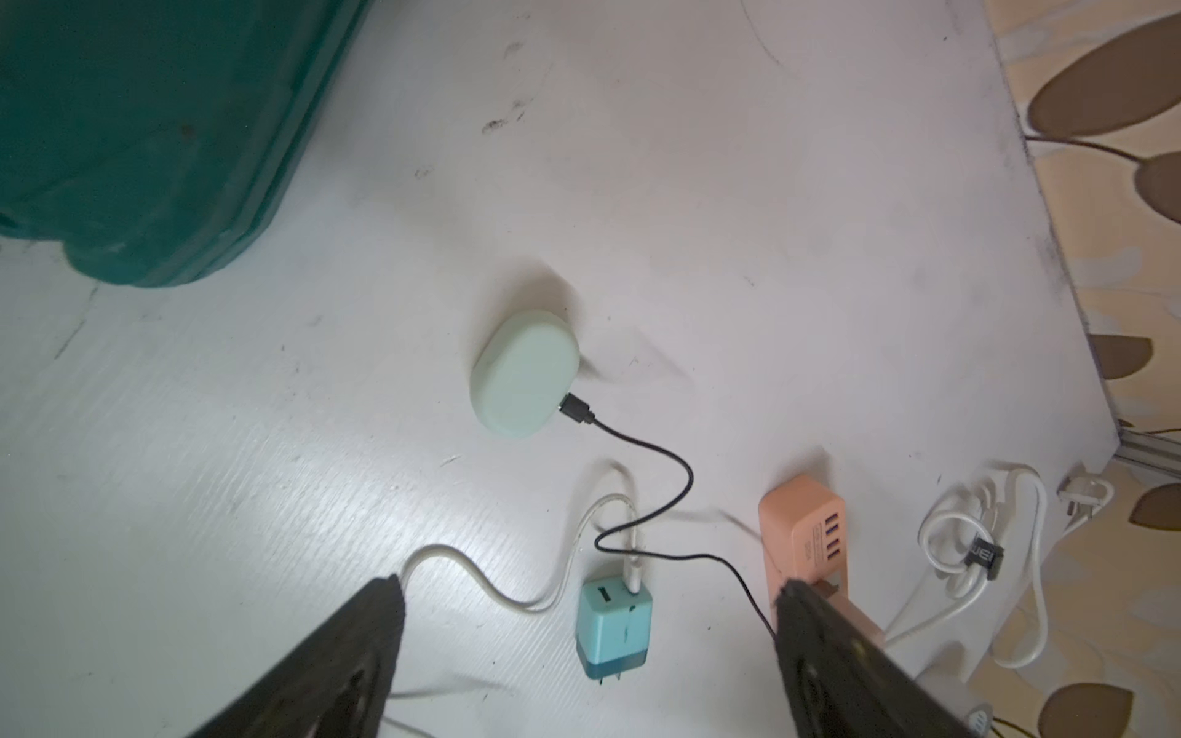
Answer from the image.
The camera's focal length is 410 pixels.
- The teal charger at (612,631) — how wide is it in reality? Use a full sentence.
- The real width of the teal charger at (612,631) is roughly 4.4 cm.
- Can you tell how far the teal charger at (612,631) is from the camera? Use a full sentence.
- The range from the camera to the teal charger at (612,631) is 23.7 cm.
